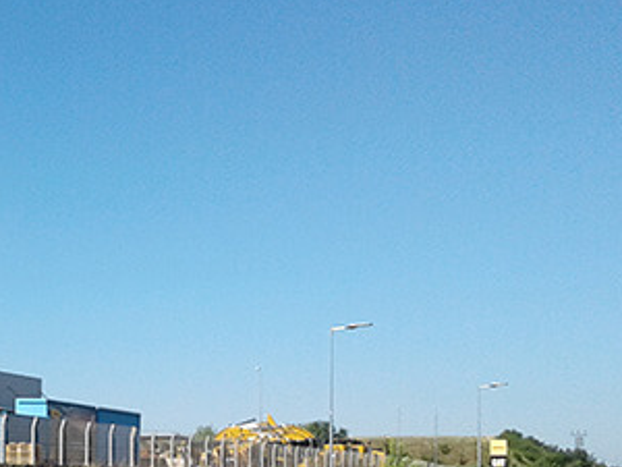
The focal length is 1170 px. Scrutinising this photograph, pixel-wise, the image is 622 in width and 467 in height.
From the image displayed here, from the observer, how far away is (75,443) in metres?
44.5

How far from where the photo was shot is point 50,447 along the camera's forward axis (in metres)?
42.9

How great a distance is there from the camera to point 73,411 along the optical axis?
208 ft

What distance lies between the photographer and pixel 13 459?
41.1m

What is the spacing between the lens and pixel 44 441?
4263 cm
